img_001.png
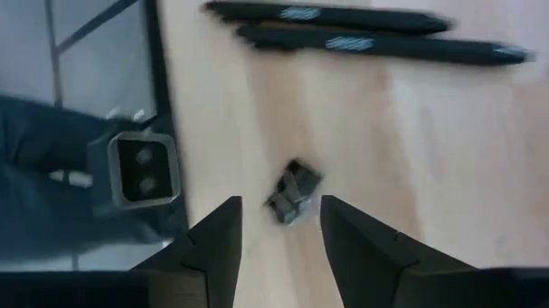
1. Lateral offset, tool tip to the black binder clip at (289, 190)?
right: 0.6 centimeters
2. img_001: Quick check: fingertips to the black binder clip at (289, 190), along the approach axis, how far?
approx. 4.5 centimeters
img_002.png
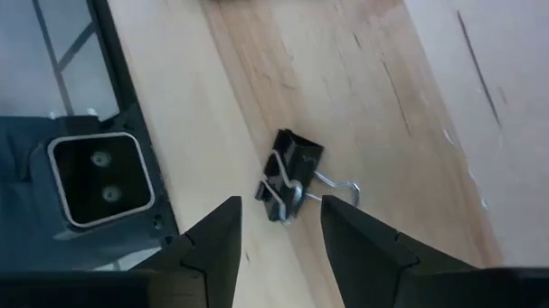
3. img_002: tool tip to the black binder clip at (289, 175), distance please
approx. 1.4 centimeters
